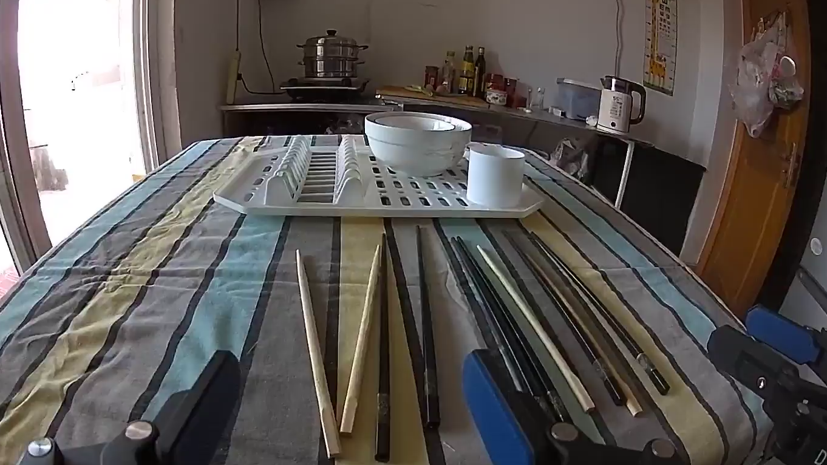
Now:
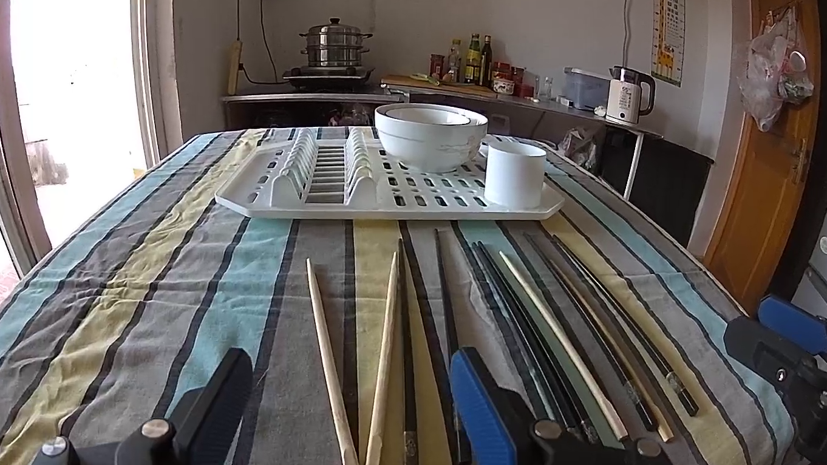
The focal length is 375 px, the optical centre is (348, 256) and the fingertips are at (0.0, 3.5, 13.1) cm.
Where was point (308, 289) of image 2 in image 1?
[297, 276]
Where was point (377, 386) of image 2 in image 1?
[355, 357]
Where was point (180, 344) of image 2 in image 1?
[179, 321]
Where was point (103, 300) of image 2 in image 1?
[108, 285]
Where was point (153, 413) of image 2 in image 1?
[151, 379]
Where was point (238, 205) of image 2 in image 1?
[235, 203]
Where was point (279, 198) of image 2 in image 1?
[273, 197]
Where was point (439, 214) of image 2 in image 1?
[421, 212]
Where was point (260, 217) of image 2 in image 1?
[255, 213]
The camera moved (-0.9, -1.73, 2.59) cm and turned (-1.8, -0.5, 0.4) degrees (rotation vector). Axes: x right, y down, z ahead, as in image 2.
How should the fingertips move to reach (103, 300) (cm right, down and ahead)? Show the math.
In image 1: (108, 285)
Lens distortion: too large to triangulate
Estimated depth ≈ 24.7 cm
Right of the camera ≈ -19.2 cm
Down from the camera ≈ 3.5 cm
From the fingertips = (right, down, depth) − fingertips = (-19.2, 3.5, 24.7) − (0.0, 3.5, 13.1) = (-19.2, 0.0, 11.6) cm
Is that point where the fingertips would close? no
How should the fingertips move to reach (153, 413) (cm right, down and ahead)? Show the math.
In image 1: (151, 379)
Lens distortion: too large to triangulate
Estimated depth ≈ 16.8 cm
Right of the camera ≈ -10.5 cm
Down from the camera ≈ 8.4 cm
From the fingertips = (right, down, depth) − fingertips = (-10.5, 8.4, 16.8) − (0.0, 3.5, 13.1) = (-10.5, 4.9, 3.7) cm
Is that point where the fingertips would close? no
